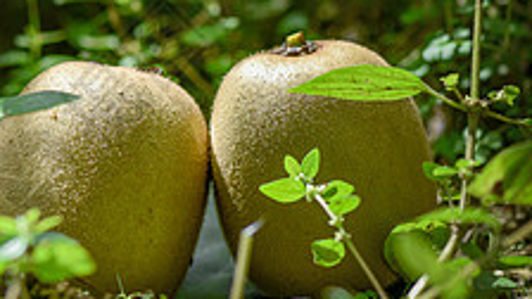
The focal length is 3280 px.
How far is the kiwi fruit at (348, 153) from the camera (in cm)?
79.5
